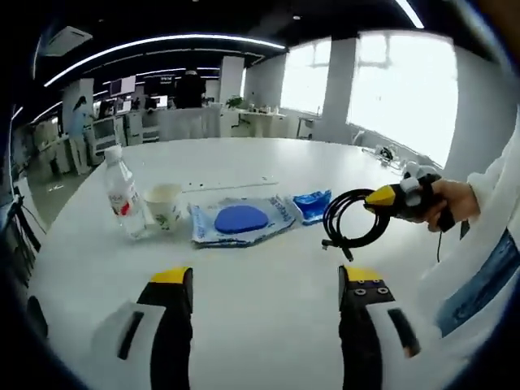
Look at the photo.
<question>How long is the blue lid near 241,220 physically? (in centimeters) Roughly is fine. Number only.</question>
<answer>11</answer>
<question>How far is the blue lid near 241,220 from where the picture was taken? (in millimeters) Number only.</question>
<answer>338</answer>
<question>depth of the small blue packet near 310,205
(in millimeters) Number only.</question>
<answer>407</answer>
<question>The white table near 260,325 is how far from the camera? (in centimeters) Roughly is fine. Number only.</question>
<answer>17</answer>
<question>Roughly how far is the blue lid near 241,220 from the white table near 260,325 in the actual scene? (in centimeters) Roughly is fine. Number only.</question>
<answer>21</answer>
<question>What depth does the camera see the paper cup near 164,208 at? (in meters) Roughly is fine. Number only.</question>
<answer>0.25</answer>
